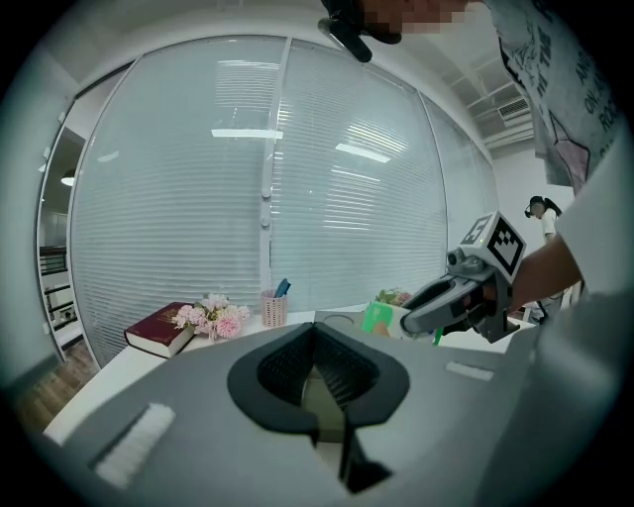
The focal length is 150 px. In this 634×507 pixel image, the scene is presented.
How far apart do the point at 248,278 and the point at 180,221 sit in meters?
0.313

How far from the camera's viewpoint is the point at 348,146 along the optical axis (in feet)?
1.902

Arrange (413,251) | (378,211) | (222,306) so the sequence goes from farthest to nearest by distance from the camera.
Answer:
(413,251), (378,211), (222,306)

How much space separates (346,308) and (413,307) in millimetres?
436

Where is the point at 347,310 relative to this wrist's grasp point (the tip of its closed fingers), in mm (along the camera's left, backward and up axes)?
(-118, -464, -189)

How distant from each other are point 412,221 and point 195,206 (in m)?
0.972

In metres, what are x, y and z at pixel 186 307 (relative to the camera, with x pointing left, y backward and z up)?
(0.333, -0.301, -0.147)

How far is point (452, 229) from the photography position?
0.846 meters

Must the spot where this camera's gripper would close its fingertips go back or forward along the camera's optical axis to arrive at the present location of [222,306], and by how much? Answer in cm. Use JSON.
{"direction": "forward", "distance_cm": 23.3}

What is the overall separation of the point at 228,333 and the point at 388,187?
2.733ft

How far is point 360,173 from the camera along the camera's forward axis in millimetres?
602

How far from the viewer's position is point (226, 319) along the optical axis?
12.36 inches

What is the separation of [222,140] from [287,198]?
0.343m

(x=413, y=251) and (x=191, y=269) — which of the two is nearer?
(x=191, y=269)

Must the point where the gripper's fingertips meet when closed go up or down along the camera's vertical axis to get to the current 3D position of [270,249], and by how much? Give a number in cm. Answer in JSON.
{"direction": "up", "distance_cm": 5.9}

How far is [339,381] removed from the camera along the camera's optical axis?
0.070 metres

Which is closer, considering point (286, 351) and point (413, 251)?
point (286, 351)

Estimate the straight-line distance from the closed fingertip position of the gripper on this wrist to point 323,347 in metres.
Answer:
0.026

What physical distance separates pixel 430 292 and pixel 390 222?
546mm

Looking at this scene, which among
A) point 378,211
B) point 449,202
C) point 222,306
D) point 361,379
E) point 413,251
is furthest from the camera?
point 449,202

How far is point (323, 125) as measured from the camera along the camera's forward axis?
0.540 m

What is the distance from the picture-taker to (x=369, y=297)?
64.5 cm

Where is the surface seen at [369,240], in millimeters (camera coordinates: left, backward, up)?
(-231, -629, 47)

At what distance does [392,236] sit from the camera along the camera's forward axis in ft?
2.200

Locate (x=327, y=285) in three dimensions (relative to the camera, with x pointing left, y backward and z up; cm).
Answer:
(-4.5, -58.1, -13.9)

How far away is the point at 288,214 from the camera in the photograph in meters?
0.523

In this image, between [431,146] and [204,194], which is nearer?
[204,194]
